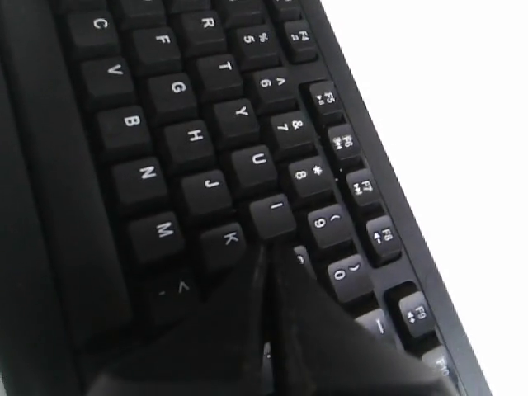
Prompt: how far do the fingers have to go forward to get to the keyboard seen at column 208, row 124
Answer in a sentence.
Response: Moving straight along its axis, the tool tip reaches the level of the keyboard after 4.3 cm.

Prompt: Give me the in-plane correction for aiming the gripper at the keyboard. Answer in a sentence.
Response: Before approaching the keyboard, the arm must first move 2.1 cm to the left and 4.2 cm up.

